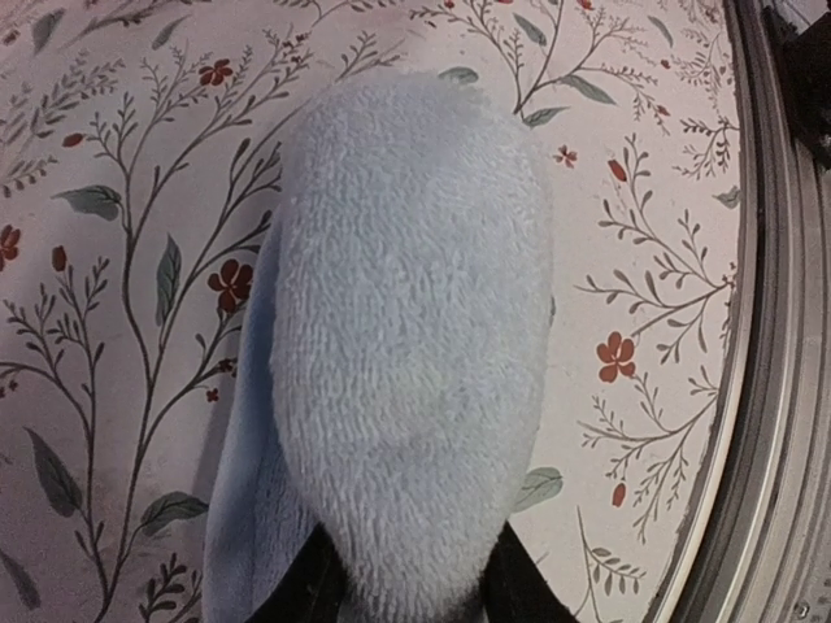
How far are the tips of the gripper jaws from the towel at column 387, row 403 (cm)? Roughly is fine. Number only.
4

